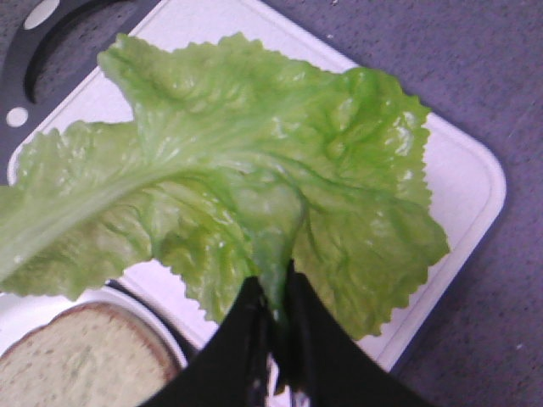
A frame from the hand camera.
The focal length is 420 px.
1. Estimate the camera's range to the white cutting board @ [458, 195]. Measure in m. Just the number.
0.295
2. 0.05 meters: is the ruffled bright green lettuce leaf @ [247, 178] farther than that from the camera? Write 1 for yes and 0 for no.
1
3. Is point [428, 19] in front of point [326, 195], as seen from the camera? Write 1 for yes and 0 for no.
0
